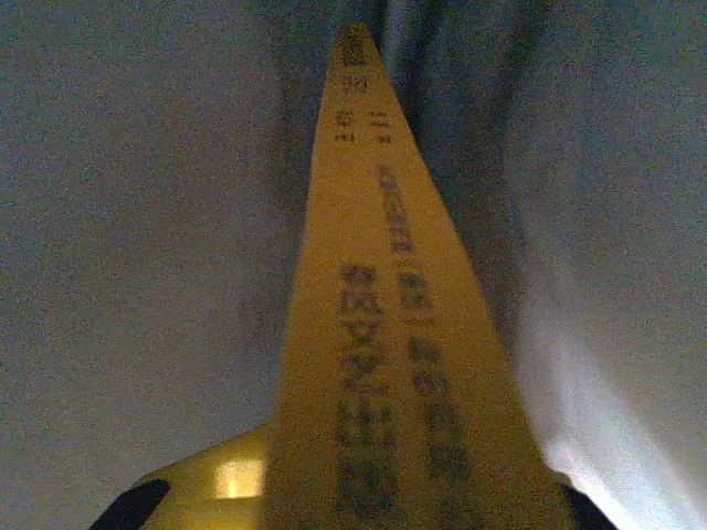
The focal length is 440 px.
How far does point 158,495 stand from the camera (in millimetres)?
61

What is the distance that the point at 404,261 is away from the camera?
72 millimetres

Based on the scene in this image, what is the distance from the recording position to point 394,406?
54 millimetres
